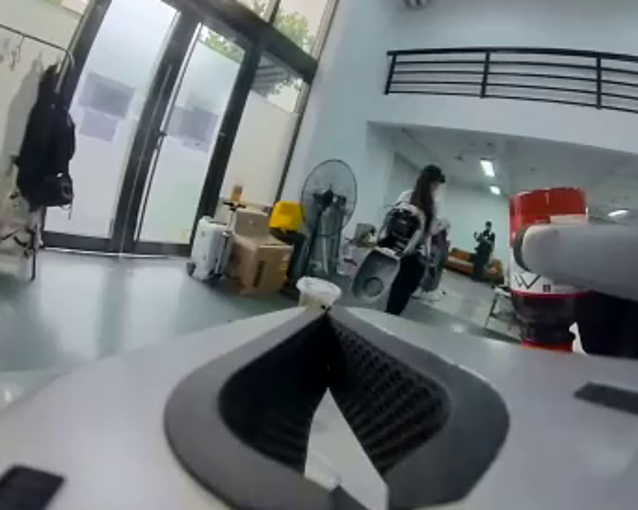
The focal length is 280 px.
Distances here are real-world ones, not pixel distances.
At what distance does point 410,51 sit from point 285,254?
3.729 metres

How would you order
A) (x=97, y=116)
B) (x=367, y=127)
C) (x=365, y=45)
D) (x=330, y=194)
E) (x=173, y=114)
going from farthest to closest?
1. (x=367, y=127)
2. (x=365, y=45)
3. (x=330, y=194)
4. (x=173, y=114)
5. (x=97, y=116)

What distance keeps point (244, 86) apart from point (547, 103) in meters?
3.717

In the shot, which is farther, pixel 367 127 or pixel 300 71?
pixel 367 127

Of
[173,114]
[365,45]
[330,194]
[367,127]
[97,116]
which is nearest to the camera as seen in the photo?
[97,116]

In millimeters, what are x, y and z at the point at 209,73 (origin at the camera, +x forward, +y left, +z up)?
(2260, 1115, 1719)

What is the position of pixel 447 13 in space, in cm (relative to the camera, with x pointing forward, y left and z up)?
(314.3, -212.6, 371.6)

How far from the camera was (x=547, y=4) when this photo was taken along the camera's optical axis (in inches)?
87.72

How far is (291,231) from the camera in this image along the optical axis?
3370 mm

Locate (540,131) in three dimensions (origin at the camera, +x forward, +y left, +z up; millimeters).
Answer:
(2666, -2747, 1340)

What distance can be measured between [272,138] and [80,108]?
208.7 centimetres

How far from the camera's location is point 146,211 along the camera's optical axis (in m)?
2.399

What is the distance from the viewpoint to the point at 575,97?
2385mm

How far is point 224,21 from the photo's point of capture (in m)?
2.058

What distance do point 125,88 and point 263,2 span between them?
1810mm

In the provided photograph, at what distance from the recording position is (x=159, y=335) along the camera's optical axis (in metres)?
1.655

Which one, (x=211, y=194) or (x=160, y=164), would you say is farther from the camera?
(x=211, y=194)

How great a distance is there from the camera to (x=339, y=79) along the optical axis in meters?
3.214

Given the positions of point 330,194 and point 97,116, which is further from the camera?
point 330,194

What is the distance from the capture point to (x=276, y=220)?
3.292m

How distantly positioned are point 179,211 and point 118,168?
74.2 cm

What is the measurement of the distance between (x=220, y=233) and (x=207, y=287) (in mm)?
498

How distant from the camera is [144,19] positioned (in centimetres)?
159.4
